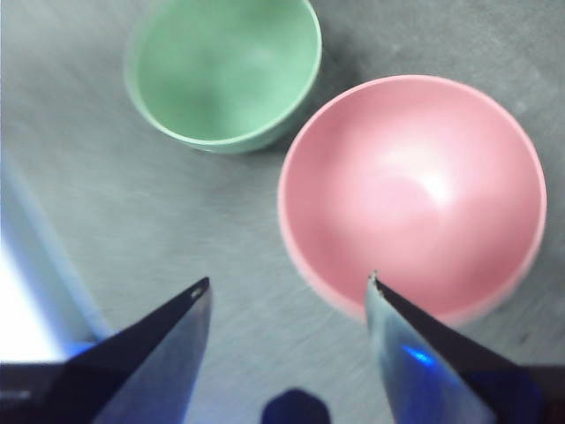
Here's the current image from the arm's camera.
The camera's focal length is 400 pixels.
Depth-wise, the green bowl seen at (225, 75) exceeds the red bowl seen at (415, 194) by 52 mm.
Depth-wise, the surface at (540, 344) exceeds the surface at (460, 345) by 208 mm.
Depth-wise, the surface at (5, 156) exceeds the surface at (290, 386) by 82 mm.
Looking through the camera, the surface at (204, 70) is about 353 mm away.
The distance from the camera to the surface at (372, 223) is 311 mm.
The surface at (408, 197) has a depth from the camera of 311 mm.
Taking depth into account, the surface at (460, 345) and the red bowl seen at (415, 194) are 246 mm apart.
